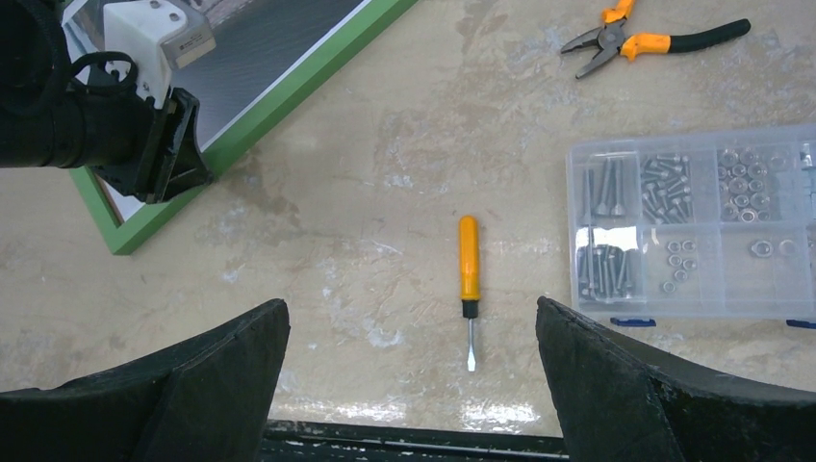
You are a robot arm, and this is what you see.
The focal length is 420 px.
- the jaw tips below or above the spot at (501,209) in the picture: below
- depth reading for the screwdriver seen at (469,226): 36.4 cm
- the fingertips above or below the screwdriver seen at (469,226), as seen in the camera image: below
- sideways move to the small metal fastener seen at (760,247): 26.7 cm to the right
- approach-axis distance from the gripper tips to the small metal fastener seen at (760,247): 12.8 cm
